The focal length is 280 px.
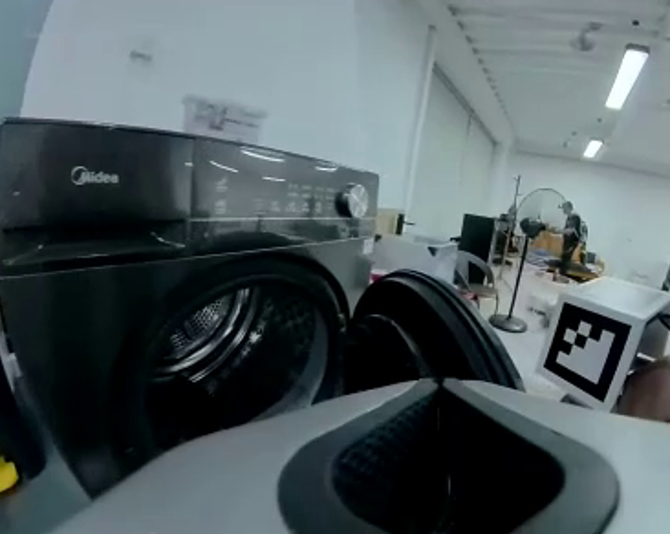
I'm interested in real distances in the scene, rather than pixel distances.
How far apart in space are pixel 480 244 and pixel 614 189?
10.260ft

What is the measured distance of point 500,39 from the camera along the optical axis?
1811 mm

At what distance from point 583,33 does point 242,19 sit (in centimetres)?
219.9

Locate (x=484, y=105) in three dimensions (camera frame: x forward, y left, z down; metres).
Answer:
(3.100, -1.972, -2.335)

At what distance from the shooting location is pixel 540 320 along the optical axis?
2170 mm

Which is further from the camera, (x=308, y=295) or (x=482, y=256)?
(x=482, y=256)

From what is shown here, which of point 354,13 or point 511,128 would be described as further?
point 511,128

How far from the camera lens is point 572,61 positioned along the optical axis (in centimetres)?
157.6

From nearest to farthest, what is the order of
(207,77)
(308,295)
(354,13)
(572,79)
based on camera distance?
(308,295) < (207,77) < (354,13) < (572,79)

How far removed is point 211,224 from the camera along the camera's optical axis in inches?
13.69

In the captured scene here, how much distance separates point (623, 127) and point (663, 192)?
1.667 meters

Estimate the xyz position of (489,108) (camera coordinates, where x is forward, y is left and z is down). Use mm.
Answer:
(3199, -2129, -2367)

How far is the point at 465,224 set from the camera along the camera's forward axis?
2.830 m

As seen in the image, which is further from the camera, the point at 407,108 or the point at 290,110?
the point at 407,108

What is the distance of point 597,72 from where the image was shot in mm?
1506

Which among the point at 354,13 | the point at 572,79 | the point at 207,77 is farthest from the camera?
the point at 572,79

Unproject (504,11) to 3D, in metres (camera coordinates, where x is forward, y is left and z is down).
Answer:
(1.443, -1.226, -2.172)

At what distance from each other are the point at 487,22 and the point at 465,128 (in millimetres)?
1645

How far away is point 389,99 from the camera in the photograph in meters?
1.794

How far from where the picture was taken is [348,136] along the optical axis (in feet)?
5.422

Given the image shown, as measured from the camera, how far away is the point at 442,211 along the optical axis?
324.5cm

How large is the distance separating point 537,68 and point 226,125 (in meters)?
3.304

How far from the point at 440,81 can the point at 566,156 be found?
3081 millimetres
